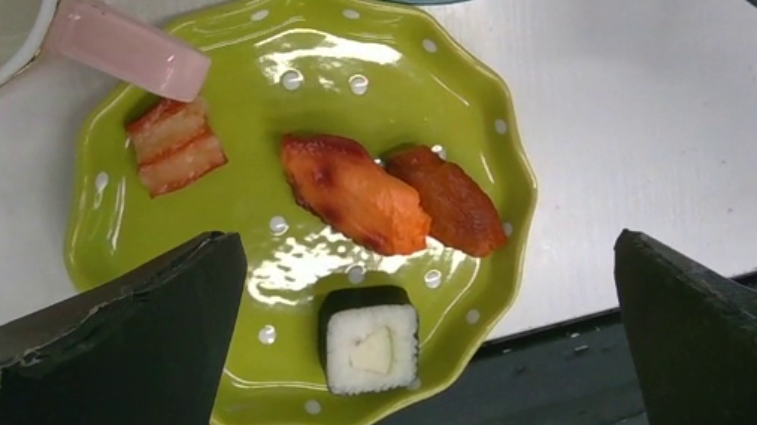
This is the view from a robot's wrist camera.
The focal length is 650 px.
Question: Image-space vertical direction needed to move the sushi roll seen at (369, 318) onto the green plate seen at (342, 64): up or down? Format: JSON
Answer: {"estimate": "up"}

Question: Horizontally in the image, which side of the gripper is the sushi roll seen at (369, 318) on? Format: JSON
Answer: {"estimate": "left"}

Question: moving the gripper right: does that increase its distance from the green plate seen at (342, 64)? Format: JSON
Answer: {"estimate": true}

